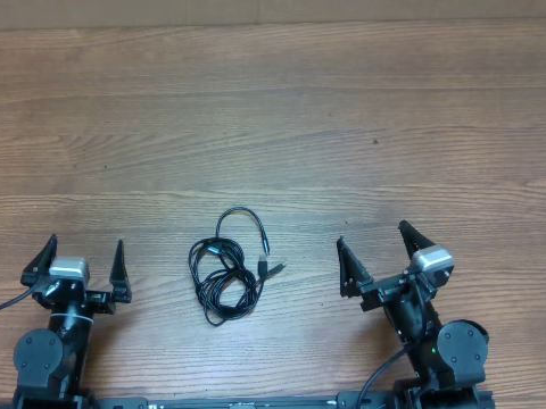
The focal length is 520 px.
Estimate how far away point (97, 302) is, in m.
0.694
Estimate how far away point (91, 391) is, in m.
0.708
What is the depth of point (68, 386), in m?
0.660
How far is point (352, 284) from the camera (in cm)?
68.2
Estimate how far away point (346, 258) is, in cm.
71.1
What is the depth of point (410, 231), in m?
0.732
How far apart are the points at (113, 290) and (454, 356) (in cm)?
43.3
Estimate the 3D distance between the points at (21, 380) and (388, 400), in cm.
48.8
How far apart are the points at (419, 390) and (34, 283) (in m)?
0.514
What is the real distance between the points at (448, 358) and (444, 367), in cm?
2.4
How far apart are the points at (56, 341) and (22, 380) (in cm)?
5.4
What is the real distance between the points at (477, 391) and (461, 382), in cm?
9.4
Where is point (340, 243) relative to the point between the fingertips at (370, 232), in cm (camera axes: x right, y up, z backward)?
-4.7, -1.5, 1.7
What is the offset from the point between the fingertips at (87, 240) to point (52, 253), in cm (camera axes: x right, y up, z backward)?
-5.0, -2.0, 0.2
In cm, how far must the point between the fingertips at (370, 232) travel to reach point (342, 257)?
5.6
